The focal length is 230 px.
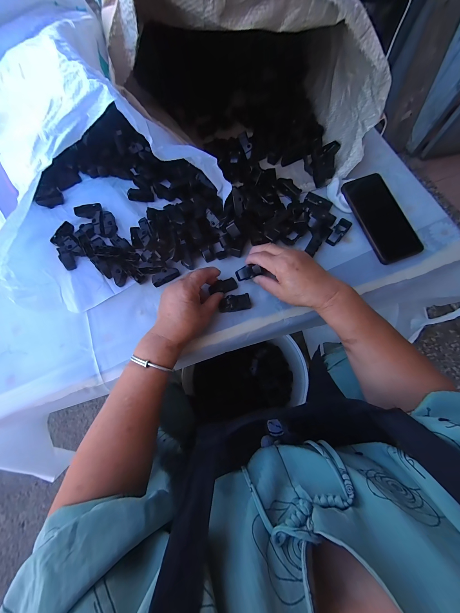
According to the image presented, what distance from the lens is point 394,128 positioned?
1.045 meters

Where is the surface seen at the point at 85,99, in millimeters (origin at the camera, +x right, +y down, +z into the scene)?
(-129, -185, 202)

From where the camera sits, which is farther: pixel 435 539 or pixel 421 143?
pixel 421 143

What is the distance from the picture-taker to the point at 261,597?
0.149 metres

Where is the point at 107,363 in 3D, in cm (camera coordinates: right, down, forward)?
(-18.6, 8.6, 34.3)

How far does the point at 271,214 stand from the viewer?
0.386 meters

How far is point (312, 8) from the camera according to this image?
10.91 inches

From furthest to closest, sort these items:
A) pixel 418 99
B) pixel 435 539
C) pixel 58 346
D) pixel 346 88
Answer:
1. pixel 418 99
2. pixel 346 88
3. pixel 58 346
4. pixel 435 539

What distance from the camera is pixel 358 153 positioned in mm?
407

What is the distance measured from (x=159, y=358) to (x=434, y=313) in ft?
3.418

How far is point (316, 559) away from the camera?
0.625 feet

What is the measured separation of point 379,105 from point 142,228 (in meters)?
0.421

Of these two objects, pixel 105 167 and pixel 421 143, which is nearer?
pixel 105 167

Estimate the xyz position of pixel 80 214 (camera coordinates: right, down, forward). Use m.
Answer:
(-0.274, -0.168, 0.415)

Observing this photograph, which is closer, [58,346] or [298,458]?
[298,458]

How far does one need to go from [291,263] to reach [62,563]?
1.151ft

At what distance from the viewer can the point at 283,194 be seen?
440 mm

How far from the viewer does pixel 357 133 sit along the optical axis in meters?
0.399

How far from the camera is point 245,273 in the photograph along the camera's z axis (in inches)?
14.31

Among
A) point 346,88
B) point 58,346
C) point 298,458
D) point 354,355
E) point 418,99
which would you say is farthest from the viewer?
point 418,99

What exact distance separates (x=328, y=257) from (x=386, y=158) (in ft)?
0.906

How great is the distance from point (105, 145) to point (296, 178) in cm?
38.0

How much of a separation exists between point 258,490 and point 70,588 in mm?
156
